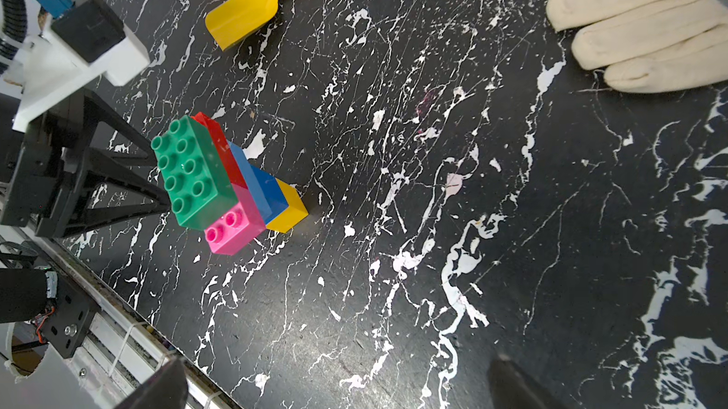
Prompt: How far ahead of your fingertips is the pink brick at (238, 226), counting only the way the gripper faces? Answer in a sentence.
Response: To be level with the pink brick at (238, 226), the gripper must still advance 103 millimetres.

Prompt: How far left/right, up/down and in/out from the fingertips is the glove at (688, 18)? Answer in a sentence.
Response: Seen from the gripper's frame, the fingertips reach the glove at (688, 18) by moving 240 millimetres right, 97 millimetres up and 183 millimetres forward.

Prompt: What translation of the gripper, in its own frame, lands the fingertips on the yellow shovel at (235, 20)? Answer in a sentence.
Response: The gripper should go 132 millimetres left, 102 millimetres up and 363 millimetres forward.

